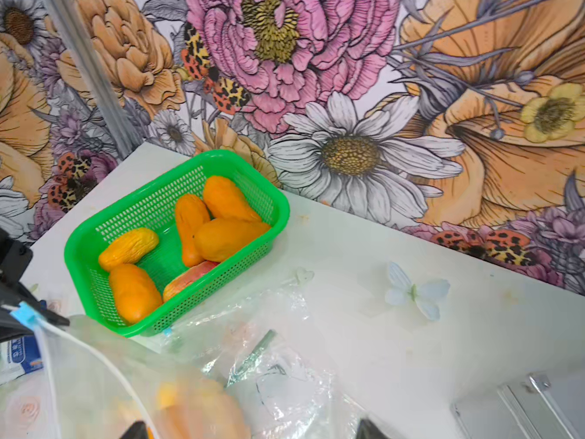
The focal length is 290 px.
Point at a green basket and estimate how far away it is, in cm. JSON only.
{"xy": [145, 209], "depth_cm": 60.3}
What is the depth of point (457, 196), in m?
0.480
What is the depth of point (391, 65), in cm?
39.7
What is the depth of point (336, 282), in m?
0.541
